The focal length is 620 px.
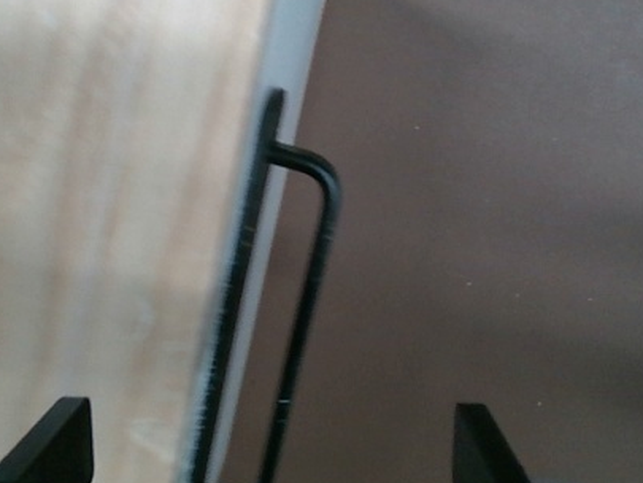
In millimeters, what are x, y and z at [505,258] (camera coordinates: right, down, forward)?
(119, 10, 401)

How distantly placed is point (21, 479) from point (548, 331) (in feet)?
1.18

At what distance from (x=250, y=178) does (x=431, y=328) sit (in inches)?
10.06

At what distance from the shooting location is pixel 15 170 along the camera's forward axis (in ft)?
0.60

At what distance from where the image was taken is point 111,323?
0.20m

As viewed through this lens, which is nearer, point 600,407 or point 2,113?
point 2,113

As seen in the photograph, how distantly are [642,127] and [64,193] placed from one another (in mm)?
335

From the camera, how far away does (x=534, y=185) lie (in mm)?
386

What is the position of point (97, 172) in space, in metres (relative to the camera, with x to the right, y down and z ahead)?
(-0.067, -0.021, 0.183)

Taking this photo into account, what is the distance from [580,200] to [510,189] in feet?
0.14

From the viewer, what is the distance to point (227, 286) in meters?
0.20

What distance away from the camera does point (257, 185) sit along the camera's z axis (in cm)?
20.5

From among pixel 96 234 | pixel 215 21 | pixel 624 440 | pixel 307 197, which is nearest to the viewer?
pixel 215 21

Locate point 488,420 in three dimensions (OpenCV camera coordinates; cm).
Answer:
(3.9, 4.1, 14.5)

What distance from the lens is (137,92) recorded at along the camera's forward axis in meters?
0.17

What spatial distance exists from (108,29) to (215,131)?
0.04m

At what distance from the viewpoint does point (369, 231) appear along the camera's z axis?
1.322ft

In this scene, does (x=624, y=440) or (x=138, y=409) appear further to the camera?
(x=624, y=440)

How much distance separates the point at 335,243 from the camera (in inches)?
16.03

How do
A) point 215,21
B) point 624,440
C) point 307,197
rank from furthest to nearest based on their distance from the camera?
point 624,440 → point 307,197 → point 215,21

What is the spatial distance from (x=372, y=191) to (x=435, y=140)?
51 millimetres

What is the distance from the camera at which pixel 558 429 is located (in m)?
0.43

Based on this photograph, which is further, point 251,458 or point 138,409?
point 251,458
